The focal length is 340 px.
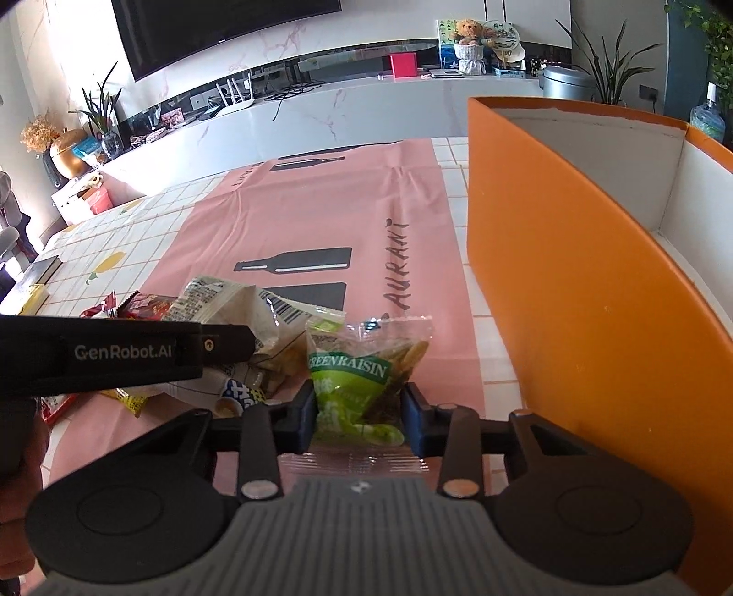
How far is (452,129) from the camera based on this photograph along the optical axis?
55.66 inches

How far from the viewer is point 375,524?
0.05 m

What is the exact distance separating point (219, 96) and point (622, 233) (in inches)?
79.85

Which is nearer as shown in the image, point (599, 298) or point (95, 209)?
point (599, 298)

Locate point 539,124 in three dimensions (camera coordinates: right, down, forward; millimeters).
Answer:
(108, -113, 167)

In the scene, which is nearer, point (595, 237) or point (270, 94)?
point (595, 237)

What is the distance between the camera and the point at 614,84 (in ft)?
3.60

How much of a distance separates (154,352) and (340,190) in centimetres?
28.0

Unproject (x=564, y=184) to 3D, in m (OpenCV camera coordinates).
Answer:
(0.067, -0.042, 0.094)

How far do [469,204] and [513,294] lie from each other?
0.08 metres

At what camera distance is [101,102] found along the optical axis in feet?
4.40

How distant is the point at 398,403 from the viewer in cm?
12.9

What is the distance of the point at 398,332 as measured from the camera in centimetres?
13.3

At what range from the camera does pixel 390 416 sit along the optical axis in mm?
127

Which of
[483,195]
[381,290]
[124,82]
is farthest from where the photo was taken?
[124,82]

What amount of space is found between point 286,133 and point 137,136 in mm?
1120

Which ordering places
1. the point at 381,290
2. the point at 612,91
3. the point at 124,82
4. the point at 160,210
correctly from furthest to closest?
the point at 124,82 → the point at 612,91 → the point at 160,210 → the point at 381,290

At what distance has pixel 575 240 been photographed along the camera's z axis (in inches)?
3.77

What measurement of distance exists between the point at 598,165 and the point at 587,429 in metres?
0.19

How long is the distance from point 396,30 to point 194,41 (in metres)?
1.02

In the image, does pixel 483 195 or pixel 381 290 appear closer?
pixel 483 195

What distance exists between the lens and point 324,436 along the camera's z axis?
117mm

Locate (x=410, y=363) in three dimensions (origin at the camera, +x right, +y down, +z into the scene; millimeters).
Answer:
(18, 20, 129)
